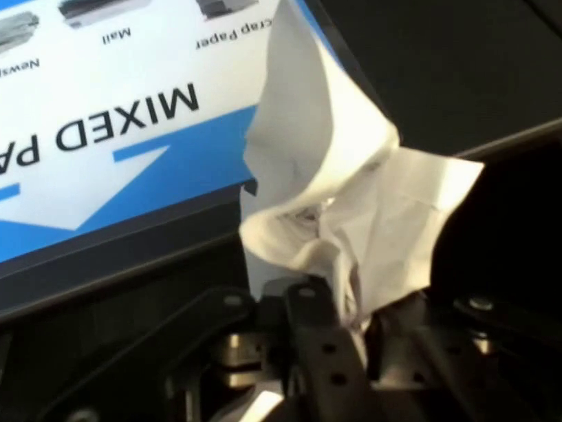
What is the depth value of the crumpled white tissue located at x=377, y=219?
0.129 metres
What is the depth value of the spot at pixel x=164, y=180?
0.220 metres
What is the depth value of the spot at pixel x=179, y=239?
0.208 metres
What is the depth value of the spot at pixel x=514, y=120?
0.228 metres
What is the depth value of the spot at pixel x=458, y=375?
0.094 metres
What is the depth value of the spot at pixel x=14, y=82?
0.254 metres
